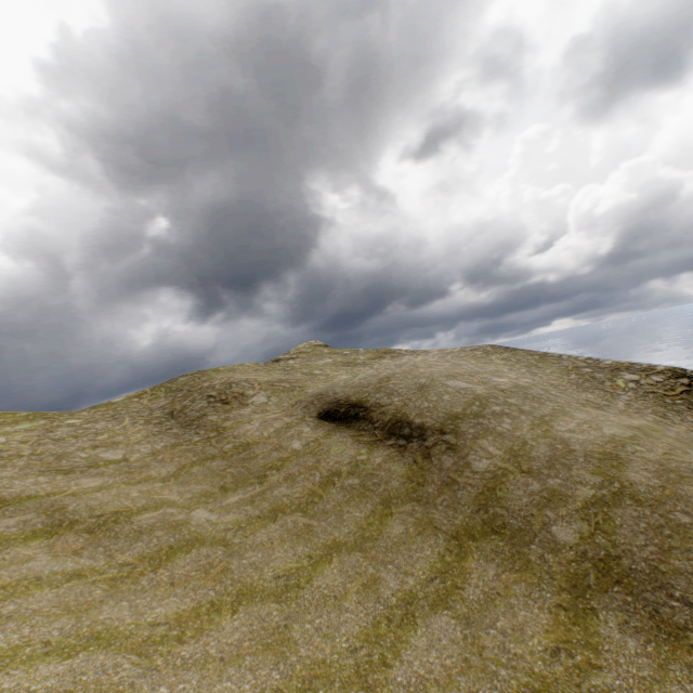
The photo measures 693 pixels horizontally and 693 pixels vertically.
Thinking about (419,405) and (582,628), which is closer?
(582,628)

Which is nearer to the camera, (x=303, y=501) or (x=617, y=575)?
(x=617, y=575)

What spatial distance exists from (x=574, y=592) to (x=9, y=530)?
16.7 metres

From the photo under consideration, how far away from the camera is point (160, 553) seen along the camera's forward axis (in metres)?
10.6

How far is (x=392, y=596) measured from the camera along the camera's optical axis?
9344 mm

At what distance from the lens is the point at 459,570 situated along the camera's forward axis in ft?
32.9

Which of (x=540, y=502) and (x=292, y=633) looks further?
(x=540, y=502)

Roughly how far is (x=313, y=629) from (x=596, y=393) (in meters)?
26.1

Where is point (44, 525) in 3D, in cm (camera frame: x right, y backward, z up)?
(-996, -1145, -592)

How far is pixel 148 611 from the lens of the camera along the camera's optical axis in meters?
8.25

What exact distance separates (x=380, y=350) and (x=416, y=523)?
37.4 m

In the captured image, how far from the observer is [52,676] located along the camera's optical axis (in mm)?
5918

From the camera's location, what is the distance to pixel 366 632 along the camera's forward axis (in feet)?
26.9

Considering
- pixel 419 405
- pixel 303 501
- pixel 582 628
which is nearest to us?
pixel 582 628

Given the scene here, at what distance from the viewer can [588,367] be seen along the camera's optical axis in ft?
100

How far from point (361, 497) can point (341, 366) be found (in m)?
28.2

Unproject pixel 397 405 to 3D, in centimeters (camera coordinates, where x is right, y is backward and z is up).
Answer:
(291, -1958, -333)

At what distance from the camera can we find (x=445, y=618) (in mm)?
8570

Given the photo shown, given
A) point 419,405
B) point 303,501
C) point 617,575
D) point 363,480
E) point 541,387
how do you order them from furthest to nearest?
point 541,387 > point 419,405 > point 363,480 > point 303,501 > point 617,575

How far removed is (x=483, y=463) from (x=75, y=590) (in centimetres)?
1339

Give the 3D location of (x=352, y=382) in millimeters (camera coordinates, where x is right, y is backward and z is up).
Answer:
(413, -24016, -2514)

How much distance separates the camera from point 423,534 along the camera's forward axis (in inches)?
452

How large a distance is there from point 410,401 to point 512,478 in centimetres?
736
